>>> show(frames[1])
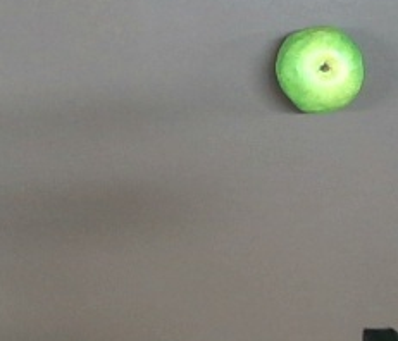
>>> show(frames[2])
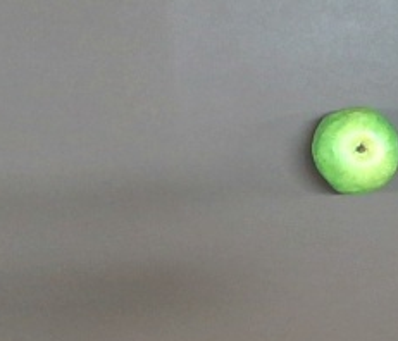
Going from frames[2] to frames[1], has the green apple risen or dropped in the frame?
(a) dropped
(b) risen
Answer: b
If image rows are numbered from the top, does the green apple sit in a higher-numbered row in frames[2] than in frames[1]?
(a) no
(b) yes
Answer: b
